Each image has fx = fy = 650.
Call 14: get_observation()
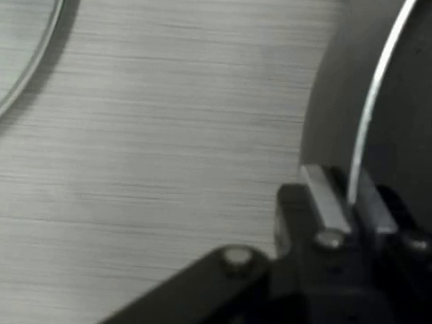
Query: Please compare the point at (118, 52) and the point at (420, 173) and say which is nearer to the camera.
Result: the point at (420, 173)
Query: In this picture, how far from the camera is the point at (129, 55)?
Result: about 315 mm
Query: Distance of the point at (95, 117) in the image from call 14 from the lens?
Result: about 324 mm
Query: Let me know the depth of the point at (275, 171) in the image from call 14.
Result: about 327 mm
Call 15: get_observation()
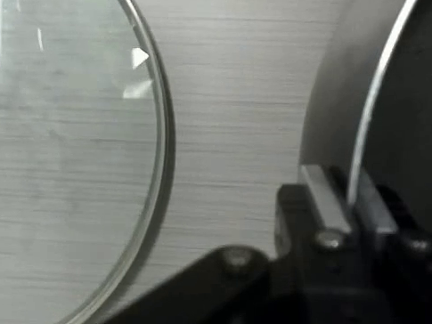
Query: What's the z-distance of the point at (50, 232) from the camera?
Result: about 335 mm
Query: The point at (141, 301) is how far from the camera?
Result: about 110 mm
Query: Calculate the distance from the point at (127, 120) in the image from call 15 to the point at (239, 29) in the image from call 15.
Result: about 71 mm
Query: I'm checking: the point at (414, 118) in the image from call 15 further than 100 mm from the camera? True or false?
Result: true
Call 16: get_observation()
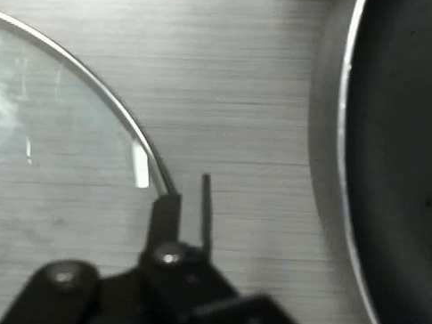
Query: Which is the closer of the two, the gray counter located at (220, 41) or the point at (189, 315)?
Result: the point at (189, 315)
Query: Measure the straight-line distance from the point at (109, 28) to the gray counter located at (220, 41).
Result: about 46 mm
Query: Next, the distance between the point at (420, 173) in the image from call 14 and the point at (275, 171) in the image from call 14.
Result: about 120 mm
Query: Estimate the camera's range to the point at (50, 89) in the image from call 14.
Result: about 322 mm
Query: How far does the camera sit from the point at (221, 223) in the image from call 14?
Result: about 336 mm
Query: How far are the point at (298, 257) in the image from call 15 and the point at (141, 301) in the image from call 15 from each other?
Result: about 34 mm
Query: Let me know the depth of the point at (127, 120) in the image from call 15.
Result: about 323 mm
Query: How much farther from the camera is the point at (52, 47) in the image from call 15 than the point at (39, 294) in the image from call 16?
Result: 208 mm
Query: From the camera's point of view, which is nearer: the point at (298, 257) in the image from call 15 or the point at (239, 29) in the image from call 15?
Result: the point at (298, 257) in the image from call 15
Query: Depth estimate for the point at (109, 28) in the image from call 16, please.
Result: about 270 mm
